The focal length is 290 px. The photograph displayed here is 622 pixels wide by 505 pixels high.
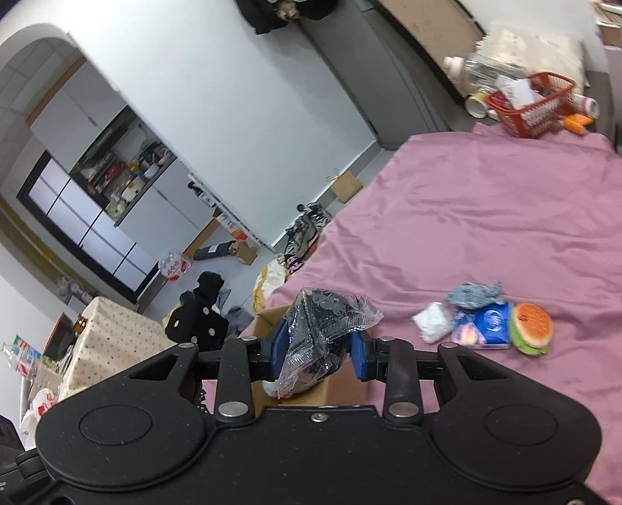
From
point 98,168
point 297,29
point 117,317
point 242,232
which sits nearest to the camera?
point 117,317

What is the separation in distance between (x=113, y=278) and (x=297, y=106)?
8.524 ft

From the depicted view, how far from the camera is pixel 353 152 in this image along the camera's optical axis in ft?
5.33

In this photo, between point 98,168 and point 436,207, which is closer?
point 436,207

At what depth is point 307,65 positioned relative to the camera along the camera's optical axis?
1301mm

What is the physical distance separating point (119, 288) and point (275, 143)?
7.967 feet

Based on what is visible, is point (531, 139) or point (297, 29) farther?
point (297, 29)

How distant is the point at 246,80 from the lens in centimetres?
119.1

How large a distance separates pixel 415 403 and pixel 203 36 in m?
1.54

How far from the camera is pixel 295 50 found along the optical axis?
123.6 cm

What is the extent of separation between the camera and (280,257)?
51.28 inches

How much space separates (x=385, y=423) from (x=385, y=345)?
0.147ft

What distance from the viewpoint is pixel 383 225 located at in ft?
1.72

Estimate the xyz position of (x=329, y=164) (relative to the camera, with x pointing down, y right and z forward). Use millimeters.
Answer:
(-516, 56, 1575)

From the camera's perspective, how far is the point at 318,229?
1415 mm

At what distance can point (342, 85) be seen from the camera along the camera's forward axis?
1.43 metres

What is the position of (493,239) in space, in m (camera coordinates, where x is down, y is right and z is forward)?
(-0.023, 0.246, 0.359)

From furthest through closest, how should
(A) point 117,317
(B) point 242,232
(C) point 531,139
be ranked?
1. (B) point 242,232
2. (A) point 117,317
3. (C) point 531,139

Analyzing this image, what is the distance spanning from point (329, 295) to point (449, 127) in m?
0.69

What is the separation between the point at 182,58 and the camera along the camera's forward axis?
39.18 inches

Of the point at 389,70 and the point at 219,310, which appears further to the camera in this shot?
the point at 219,310

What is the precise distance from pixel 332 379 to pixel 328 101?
151.0cm

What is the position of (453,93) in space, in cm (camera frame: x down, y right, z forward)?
(-42.6, 34.9, 61.1)
